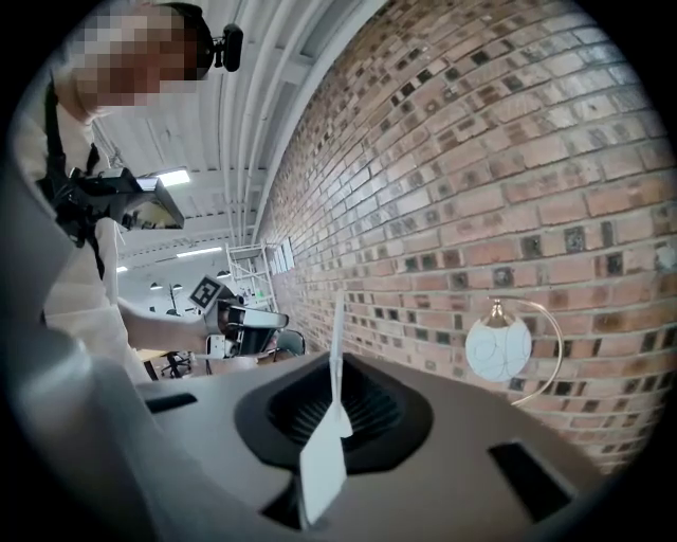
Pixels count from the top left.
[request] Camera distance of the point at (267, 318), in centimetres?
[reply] 26.6cm
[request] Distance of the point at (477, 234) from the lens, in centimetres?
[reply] 31.0cm
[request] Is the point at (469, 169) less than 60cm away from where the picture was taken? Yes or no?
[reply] yes
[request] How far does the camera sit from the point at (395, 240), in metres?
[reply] 0.522m
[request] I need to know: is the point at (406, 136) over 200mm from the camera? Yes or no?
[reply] yes
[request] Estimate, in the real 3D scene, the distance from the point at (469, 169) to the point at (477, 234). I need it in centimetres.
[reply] 16.1cm
